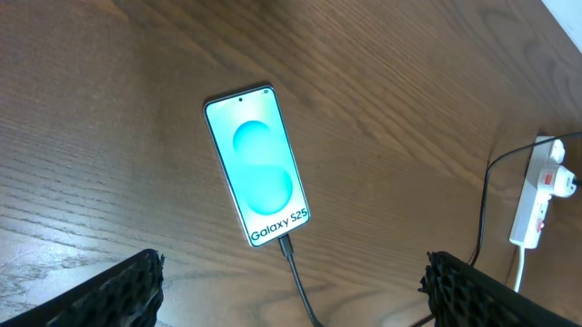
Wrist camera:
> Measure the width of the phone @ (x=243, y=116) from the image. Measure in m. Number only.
0.068
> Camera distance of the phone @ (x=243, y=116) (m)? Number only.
0.268
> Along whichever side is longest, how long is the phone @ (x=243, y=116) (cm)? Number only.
14.6
